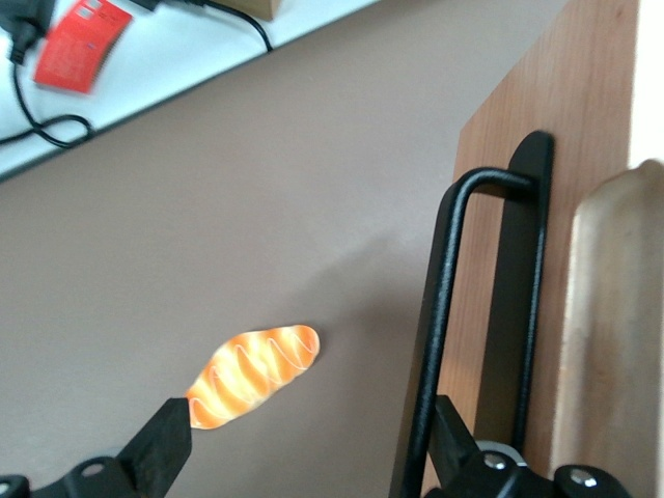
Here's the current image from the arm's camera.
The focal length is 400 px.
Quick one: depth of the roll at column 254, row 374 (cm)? approximately 37.2 cm
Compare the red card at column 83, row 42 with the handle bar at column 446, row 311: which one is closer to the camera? the handle bar
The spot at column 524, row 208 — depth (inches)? approximately 6.4 in
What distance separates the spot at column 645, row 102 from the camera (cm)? approximately 12.1 cm
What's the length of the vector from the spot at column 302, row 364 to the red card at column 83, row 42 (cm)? approximately 37.1 cm
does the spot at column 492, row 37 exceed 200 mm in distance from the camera yes
